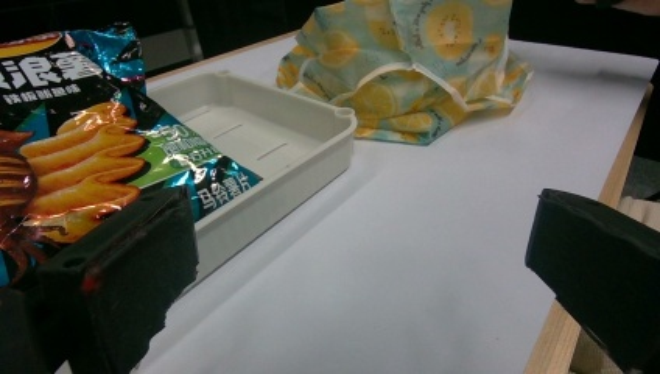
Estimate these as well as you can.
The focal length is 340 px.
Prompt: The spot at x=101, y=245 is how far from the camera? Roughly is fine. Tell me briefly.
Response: The distance between the lens and the spot at x=101, y=245 is 6 centimetres.

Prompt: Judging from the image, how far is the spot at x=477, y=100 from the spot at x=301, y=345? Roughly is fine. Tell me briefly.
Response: The spot at x=477, y=100 and the spot at x=301, y=345 are 27 centimetres apart.

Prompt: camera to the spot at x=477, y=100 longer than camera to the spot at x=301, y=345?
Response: yes

